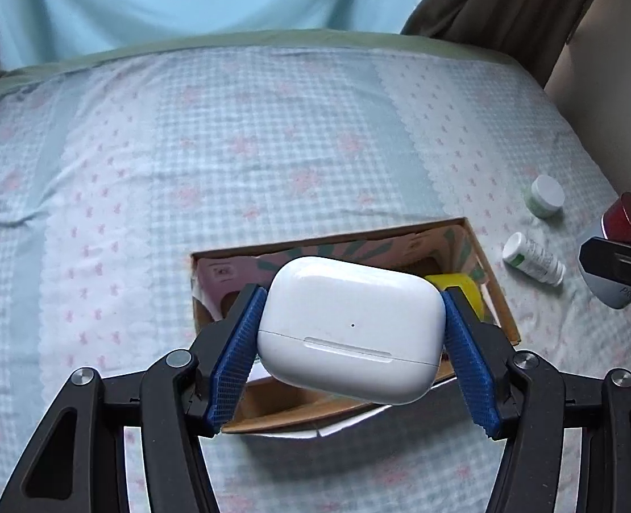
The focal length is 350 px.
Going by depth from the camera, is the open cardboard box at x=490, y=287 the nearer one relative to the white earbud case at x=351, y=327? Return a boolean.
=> false
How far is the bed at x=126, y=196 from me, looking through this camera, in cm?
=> 44.6 cm
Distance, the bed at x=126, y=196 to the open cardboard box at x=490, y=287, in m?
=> 0.490 m
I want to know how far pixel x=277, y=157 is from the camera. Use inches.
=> 19.9 in
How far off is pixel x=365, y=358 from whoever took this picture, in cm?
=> 9.3 cm
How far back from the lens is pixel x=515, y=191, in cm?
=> 53.7 cm
